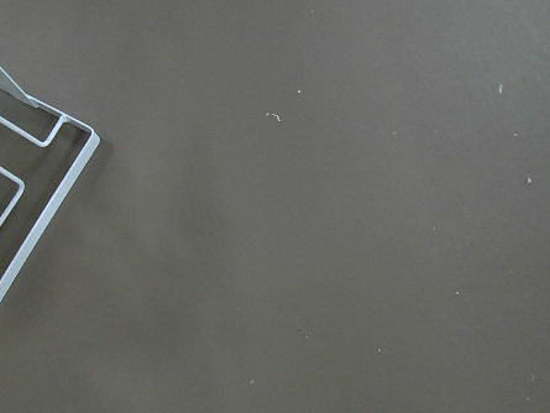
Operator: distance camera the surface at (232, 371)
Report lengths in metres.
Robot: ~0.370 meters
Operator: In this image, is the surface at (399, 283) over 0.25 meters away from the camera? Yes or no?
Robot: yes
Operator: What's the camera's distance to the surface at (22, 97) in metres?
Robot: ~0.411 meters
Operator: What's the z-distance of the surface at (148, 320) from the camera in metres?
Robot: ~0.379 meters
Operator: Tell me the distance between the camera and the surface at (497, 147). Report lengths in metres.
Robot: ~0.413 meters
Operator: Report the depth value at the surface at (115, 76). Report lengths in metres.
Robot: ~0.428 meters
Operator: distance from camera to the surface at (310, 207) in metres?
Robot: ~0.401 meters
